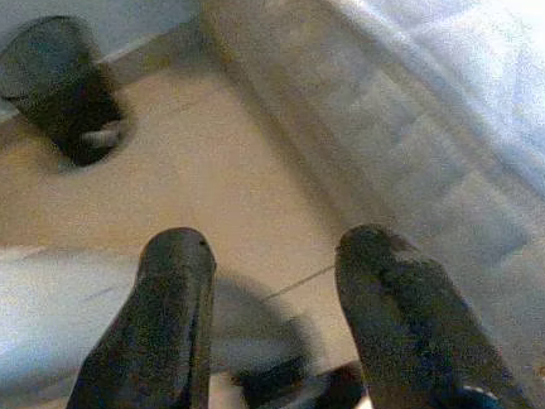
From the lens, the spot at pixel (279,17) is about 58.8cm away.
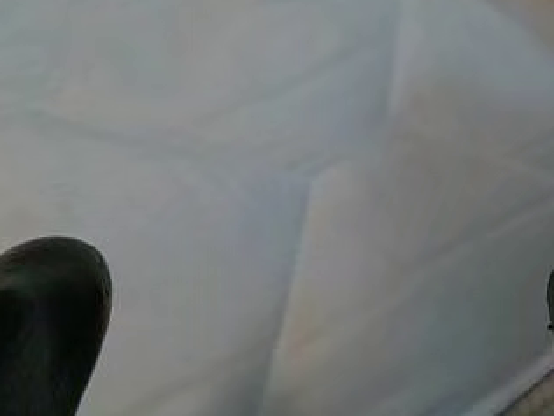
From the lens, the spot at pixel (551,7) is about 26.6cm away.
